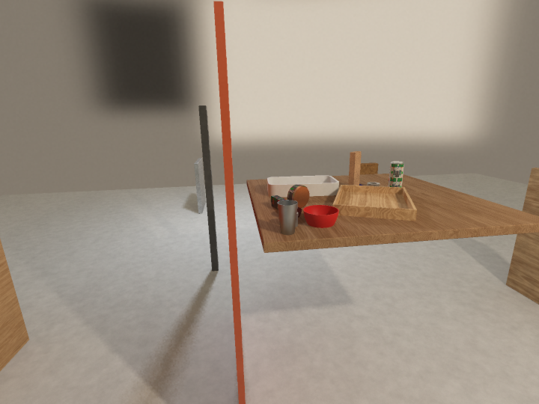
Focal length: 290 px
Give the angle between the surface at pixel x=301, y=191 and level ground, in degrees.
89

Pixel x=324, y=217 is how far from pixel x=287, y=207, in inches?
5.1

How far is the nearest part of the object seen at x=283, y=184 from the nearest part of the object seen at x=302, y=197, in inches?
4.7

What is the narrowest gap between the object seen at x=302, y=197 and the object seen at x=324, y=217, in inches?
4.0

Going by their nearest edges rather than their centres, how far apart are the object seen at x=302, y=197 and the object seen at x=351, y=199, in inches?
3.7

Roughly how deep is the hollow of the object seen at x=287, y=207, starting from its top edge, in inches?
3.2

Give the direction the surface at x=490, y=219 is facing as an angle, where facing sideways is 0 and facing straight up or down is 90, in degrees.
90

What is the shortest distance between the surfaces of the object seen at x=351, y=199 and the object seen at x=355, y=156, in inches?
2.9

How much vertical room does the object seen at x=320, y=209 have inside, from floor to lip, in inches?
1.4

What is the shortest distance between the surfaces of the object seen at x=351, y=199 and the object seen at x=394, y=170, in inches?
0.5

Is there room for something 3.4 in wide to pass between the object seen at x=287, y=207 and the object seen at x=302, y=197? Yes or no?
yes

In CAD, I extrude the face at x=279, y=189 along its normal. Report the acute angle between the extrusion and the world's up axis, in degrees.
90

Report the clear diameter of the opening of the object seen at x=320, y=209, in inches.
4.1

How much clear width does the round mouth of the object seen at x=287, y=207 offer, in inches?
2.1

